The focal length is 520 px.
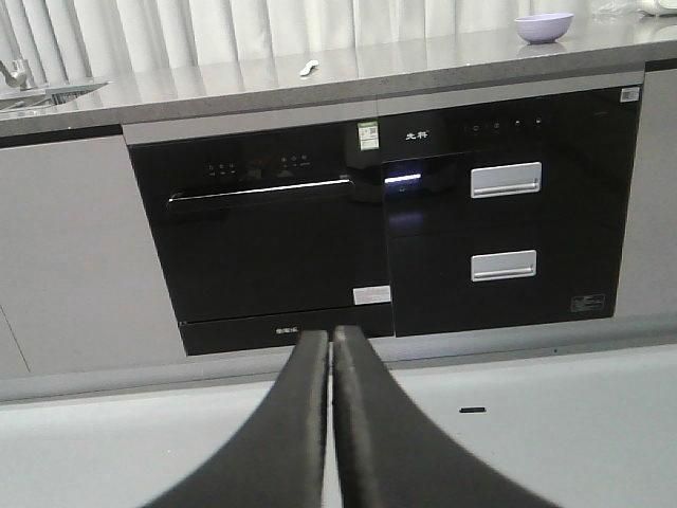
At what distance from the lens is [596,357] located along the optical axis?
1.459 meters

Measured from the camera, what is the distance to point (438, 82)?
1.151 metres

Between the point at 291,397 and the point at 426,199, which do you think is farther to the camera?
the point at 426,199

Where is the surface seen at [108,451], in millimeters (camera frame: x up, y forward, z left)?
(-548, 1342, 542)

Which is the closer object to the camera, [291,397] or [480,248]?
[291,397]

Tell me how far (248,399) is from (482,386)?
634 millimetres

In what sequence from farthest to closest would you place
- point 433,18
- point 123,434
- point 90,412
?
point 433,18 → point 90,412 → point 123,434

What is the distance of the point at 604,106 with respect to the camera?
1186 mm

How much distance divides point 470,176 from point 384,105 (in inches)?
10.66

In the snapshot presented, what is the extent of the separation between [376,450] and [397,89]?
3.776 feet

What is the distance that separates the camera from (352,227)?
1317mm

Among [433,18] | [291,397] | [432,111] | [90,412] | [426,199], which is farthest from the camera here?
[433,18]

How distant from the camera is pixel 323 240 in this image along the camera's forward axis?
52.45 inches

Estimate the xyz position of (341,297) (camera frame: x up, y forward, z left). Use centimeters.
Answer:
(-17.4, 140.8, -4.4)

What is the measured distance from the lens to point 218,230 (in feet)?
4.312

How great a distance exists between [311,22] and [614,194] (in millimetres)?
1037

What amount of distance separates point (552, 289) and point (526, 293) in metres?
0.067

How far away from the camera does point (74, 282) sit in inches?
54.17

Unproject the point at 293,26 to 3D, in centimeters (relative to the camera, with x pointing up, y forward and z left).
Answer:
(66.6, 171.3, 10.0)

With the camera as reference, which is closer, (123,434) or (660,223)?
(660,223)

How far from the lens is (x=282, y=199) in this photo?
1.268 m

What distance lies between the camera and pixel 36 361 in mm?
1492

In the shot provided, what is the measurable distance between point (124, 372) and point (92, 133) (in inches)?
27.21
